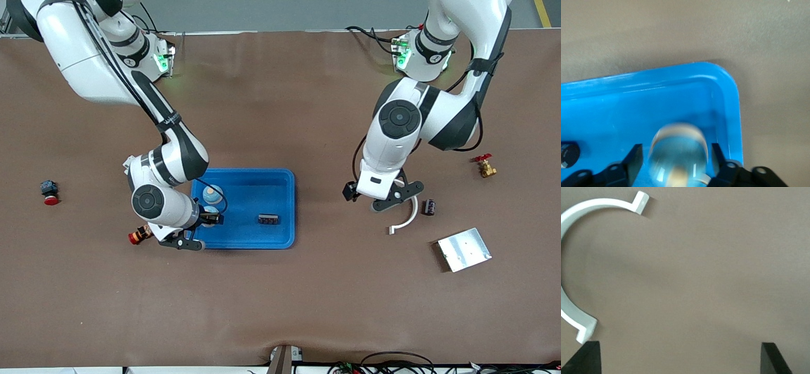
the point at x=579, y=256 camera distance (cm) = 35.4
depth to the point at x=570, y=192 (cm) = 34.1
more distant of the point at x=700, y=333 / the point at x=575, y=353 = point at x=700, y=333
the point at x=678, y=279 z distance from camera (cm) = 34.5
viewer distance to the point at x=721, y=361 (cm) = 35.9
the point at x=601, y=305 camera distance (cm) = 36.3
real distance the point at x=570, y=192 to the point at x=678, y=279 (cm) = 17.5
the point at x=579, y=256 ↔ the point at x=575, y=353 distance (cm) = 24.0
